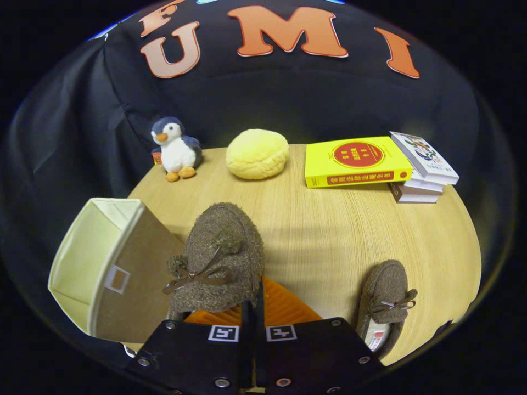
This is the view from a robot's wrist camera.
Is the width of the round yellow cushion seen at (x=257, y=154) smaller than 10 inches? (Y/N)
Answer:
Y
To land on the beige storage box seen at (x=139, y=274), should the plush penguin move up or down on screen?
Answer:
down
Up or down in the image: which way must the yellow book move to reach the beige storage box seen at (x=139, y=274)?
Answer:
down
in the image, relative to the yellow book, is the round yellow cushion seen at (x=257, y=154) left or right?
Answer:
left
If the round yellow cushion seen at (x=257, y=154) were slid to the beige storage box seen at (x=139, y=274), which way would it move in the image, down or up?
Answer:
down
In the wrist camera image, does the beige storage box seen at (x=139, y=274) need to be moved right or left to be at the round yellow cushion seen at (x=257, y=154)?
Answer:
right
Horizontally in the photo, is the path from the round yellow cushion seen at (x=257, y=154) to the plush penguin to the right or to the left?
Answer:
left
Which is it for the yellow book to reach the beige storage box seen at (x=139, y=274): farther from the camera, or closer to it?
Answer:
closer
